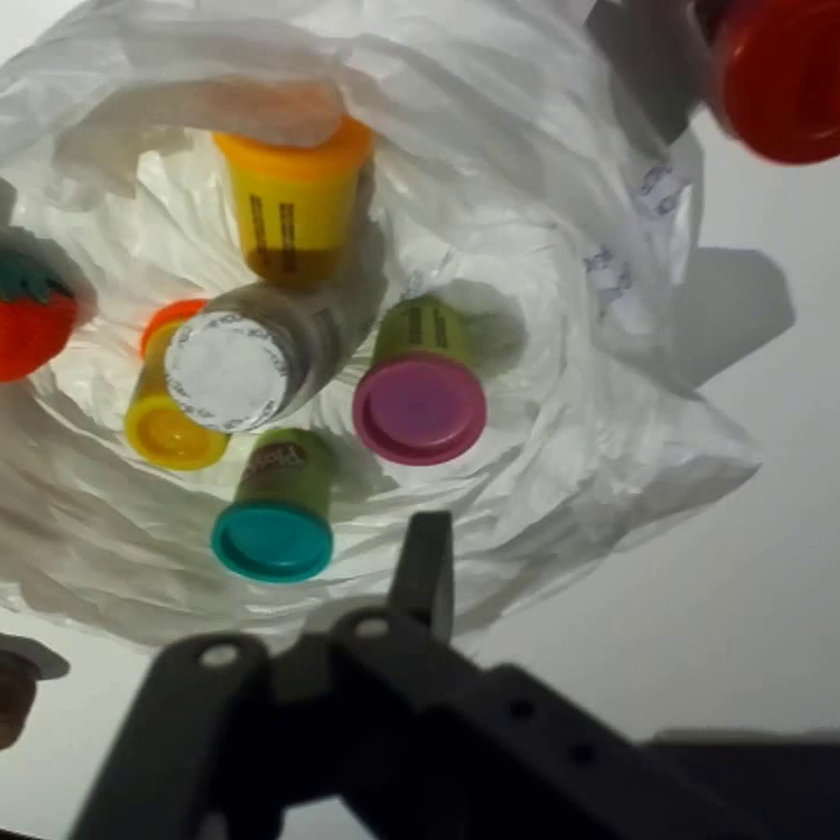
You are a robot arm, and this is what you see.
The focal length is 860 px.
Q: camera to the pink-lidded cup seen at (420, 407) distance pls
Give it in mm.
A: That's 323 millimeters.
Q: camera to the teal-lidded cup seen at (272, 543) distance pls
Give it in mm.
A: That's 367 millimeters.
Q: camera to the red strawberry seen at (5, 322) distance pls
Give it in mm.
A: That's 304 millimeters.
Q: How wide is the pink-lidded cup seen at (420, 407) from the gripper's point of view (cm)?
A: Maybe 4.4 centimeters.
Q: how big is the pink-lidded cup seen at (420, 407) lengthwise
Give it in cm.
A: I'd guess 6.5 centimeters.
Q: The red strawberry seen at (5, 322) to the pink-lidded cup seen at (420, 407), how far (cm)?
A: Around 14.9 centimeters.
